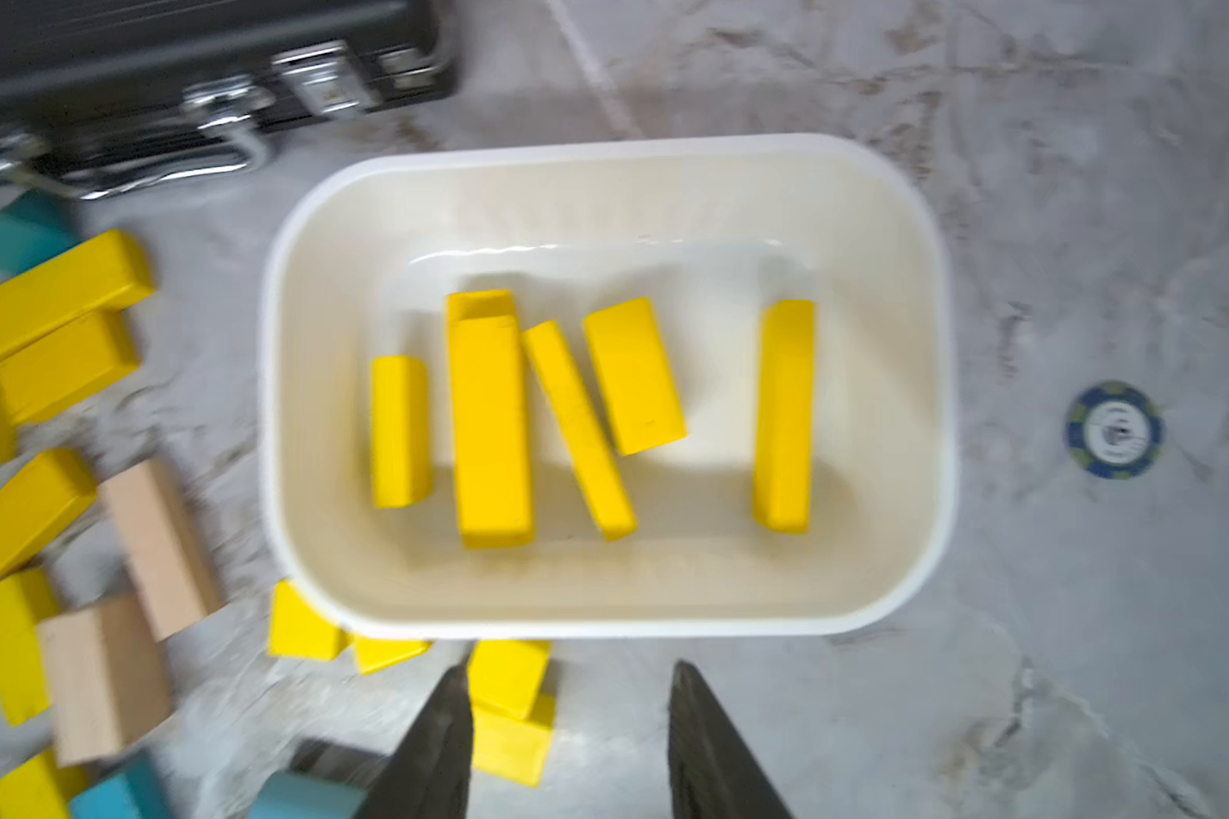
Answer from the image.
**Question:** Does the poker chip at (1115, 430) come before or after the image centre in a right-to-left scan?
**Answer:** before

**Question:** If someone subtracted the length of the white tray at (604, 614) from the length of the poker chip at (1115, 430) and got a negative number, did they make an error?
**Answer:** no

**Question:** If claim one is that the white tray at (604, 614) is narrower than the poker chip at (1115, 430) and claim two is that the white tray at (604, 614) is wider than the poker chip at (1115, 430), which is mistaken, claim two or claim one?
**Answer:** claim one

